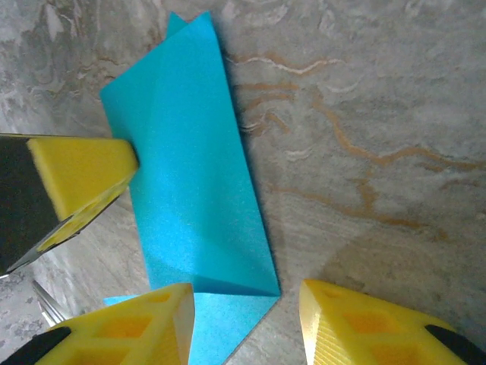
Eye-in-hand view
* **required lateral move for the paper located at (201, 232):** left
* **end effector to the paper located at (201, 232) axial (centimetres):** 3.0
